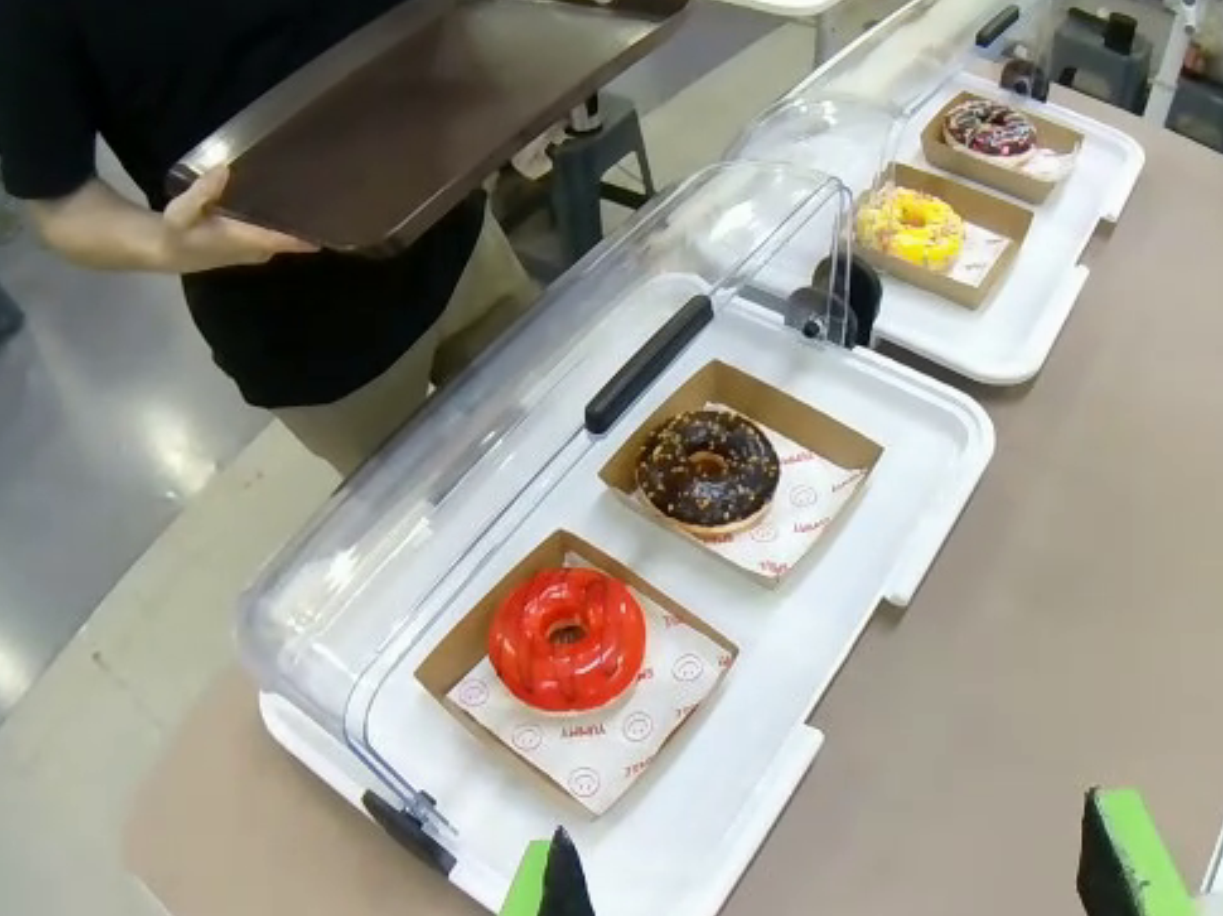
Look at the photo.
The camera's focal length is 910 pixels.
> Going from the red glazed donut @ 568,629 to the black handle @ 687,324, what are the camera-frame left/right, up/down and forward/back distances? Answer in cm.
right by 7.5 cm / up by 15.0 cm / back by 9.9 cm
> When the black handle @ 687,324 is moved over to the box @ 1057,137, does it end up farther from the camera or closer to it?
farther
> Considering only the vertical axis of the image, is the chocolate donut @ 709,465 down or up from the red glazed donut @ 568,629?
up
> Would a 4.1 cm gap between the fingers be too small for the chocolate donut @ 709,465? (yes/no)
yes
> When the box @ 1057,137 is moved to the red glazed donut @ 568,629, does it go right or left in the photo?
left
